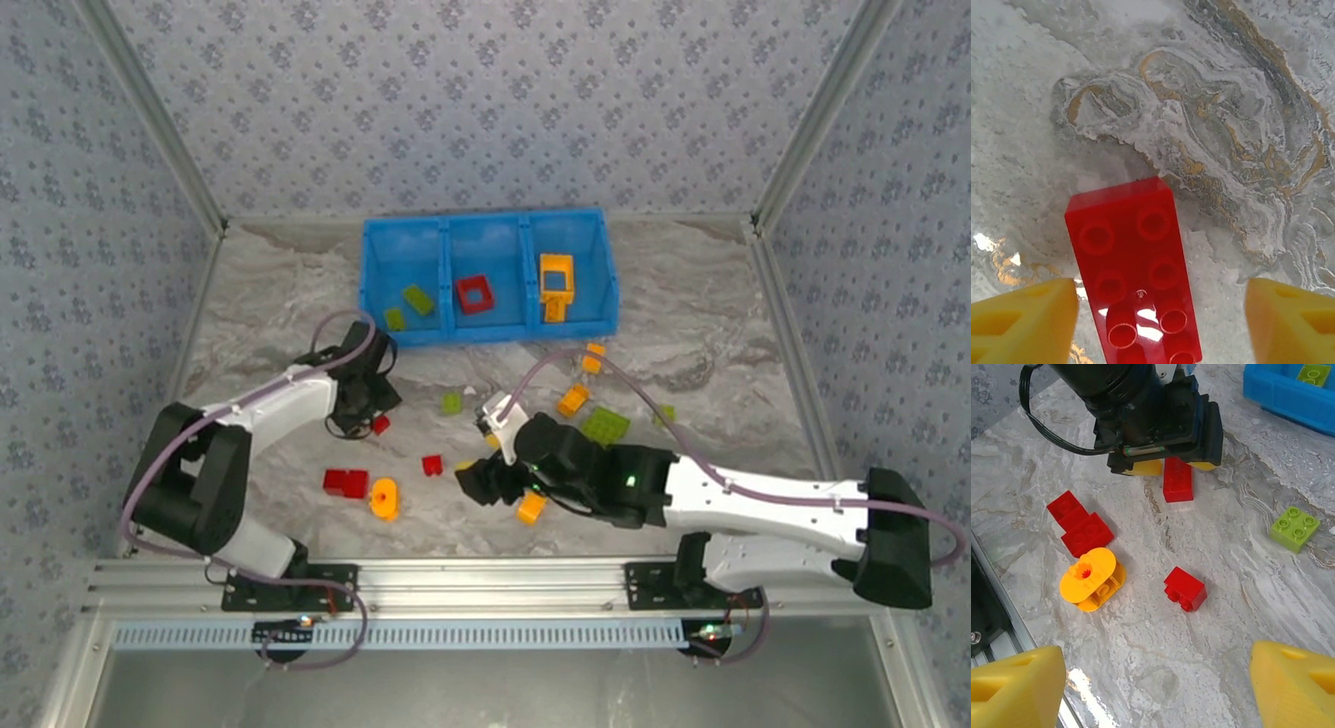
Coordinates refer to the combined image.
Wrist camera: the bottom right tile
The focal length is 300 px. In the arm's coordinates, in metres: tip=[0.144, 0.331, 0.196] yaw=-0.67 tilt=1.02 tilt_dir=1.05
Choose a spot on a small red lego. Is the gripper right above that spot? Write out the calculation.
Small red lego: at (1184, 588)
Going straight down, the gripper lands at: (1210, 702)
Error right in the image ≈ -0.008 m
Error up in the image ≈ 0.086 m
Image right, in the arm's axes = (cos(yaw), sin(yaw)) = (cos(-0.67), sin(-0.67)) = (0.784, -0.621)
Image up, in the arm's axes = (-sin(yaw), cos(yaw)) = (0.621, 0.784)
Move = error right × image right + error up × image up = -0.008 × (0.784, -0.621) + 0.086 × (0.621, 0.784) = (0.047, 0.072) m
Goal = tip + move = (0.144, 0.331) + (0.047, 0.072) = (0.191, 0.403) m
Length of the move = √(0.047² + 0.072²) = 0.086 m
Lined up (within 0.02 m)? 0.086 ≥ 0.02, so no
